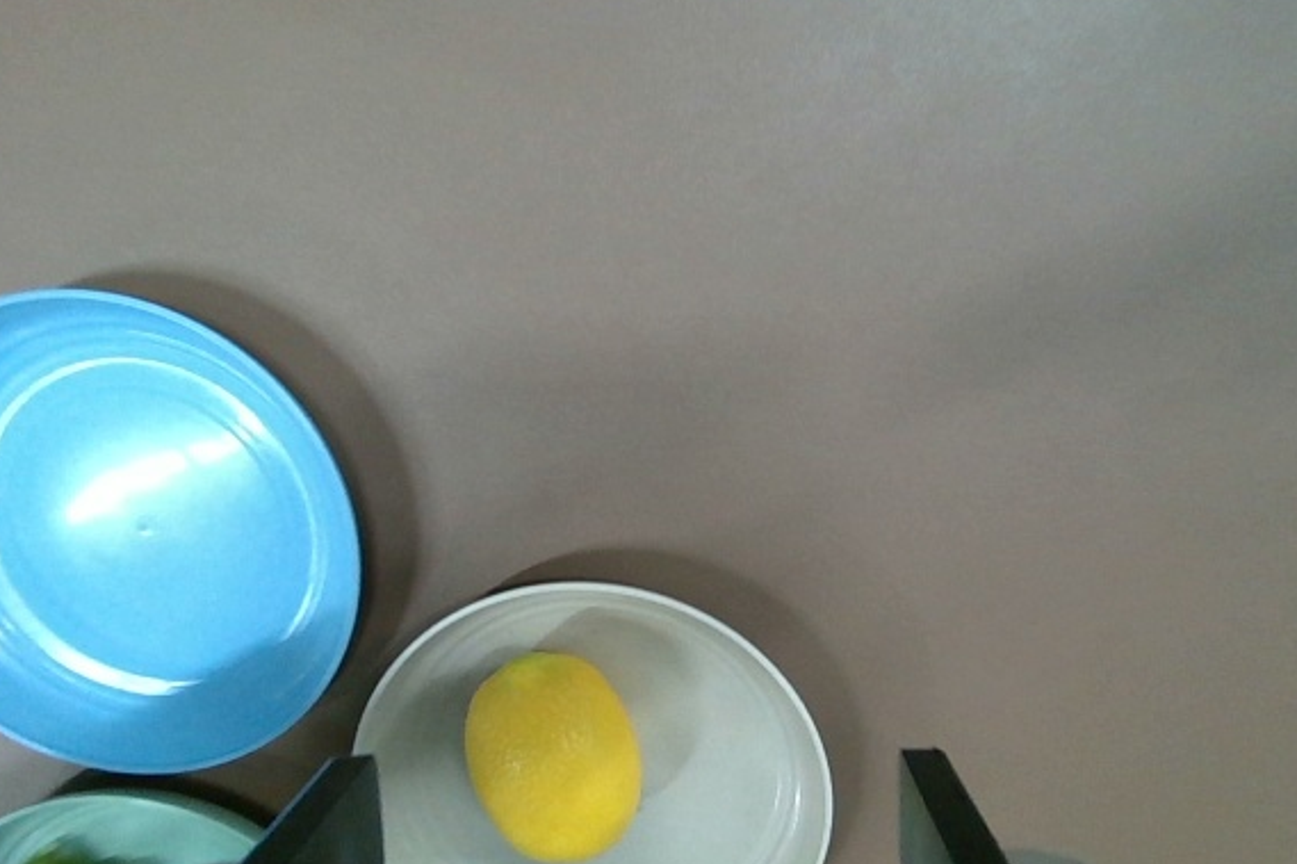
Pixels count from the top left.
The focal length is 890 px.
### What gripper opening do I need for the lemon located at (x=550, y=737)? Use a full sentence.
To grasp the lemon located at (x=550, y=737), the gripper must open about 6.3 cm.

